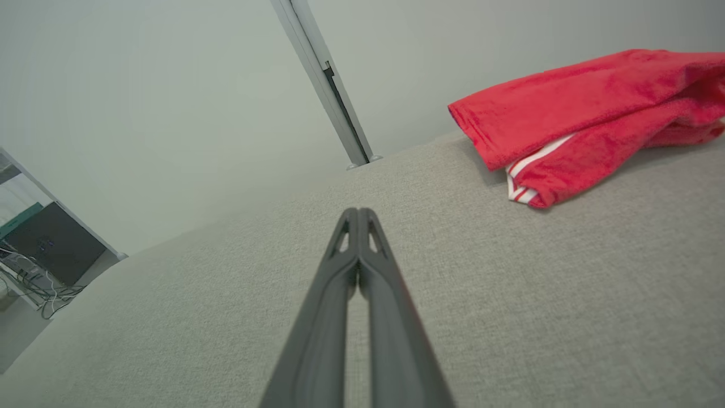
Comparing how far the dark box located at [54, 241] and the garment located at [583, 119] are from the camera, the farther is the dark box.
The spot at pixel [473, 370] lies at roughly 16.1cm from the camera.
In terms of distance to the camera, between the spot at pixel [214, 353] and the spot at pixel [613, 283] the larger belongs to the spot at pixel [214, 353].
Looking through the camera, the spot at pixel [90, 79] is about 68.1cm away.
